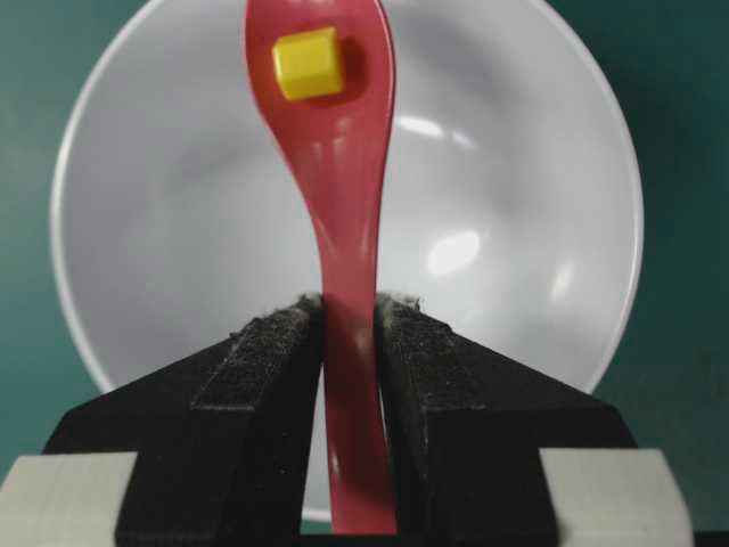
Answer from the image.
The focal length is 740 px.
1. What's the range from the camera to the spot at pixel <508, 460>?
3 inches, roughly.
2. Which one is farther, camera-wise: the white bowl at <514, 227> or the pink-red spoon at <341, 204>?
It's the white bowl.
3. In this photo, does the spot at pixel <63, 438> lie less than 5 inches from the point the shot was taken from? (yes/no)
yes
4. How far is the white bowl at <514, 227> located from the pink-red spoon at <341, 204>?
Approximately 3 inches.
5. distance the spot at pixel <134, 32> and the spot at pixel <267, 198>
Estimated: 3 inches.
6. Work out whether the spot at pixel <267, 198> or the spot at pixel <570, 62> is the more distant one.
The spot at pixel <267, 198> is more distant.
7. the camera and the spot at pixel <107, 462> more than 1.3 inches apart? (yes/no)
yes
